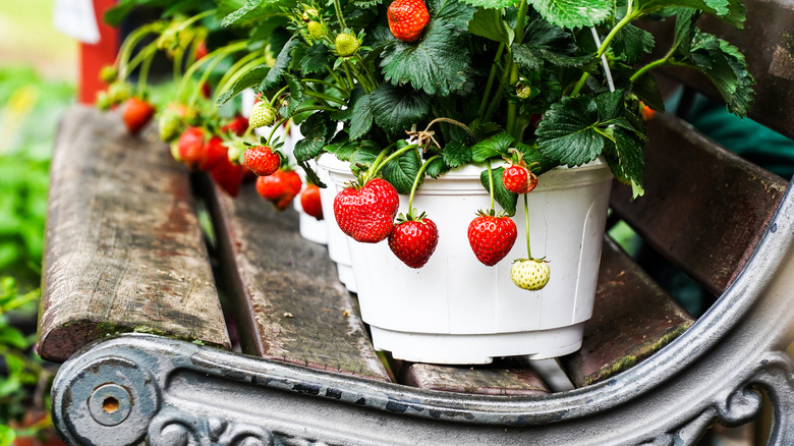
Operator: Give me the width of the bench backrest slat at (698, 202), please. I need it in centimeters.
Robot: Roughly 9.6 centimeters.
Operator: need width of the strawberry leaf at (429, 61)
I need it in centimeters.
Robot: Roughly 5.2 centimeters.
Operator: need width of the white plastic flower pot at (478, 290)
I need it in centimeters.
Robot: Roughly 16.5 centimeters.
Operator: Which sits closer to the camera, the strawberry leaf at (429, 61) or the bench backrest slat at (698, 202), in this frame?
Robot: The strawberry leaf.
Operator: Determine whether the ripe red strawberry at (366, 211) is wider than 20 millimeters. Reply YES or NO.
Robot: YES.
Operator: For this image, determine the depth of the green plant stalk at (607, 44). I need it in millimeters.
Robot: Roughly 712 millimeters.
